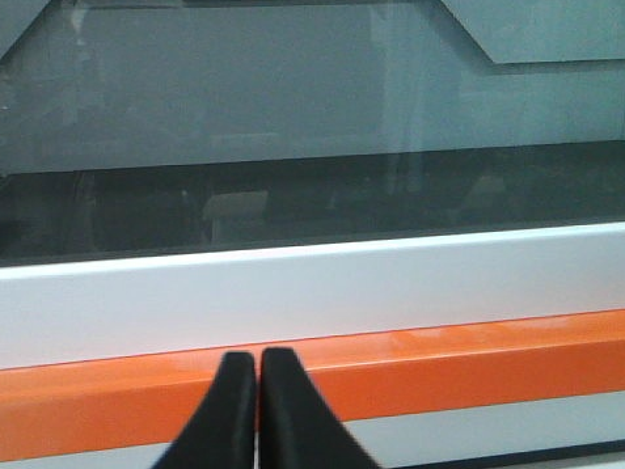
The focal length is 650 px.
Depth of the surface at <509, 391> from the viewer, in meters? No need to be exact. 0.25 meters
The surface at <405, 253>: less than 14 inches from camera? yes
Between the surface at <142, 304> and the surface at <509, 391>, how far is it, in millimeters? 139 millimeters
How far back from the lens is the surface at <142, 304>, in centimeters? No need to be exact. 22 centimeters
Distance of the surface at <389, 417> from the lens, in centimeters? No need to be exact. 26 centimeters
